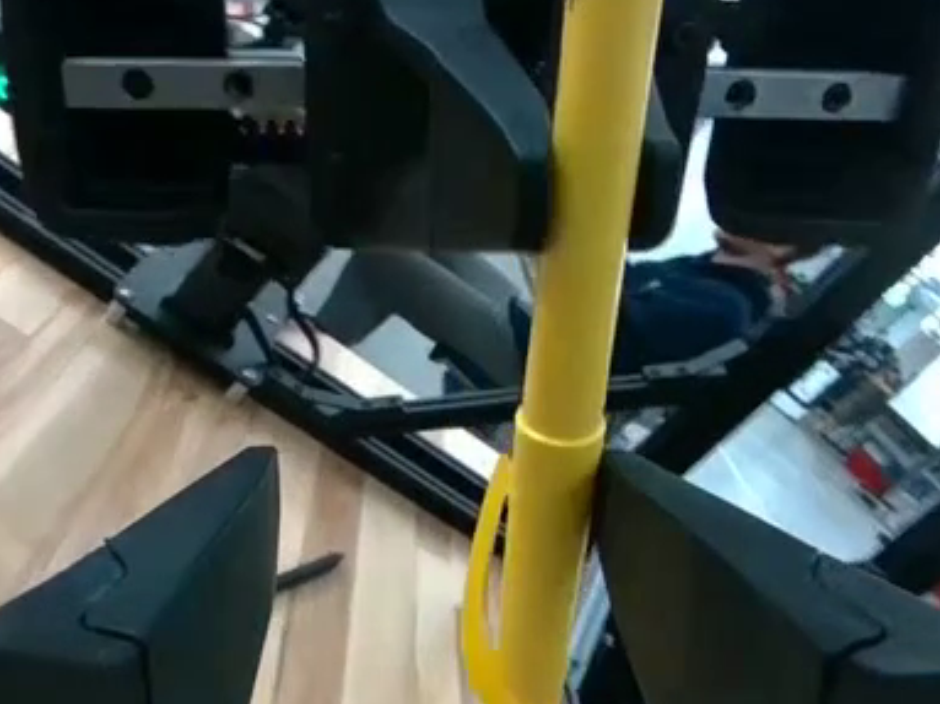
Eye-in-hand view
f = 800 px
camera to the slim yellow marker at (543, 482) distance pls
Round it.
The depth at the slim yellow marker at (543, 482) is 4 inches.
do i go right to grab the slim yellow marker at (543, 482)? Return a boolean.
true
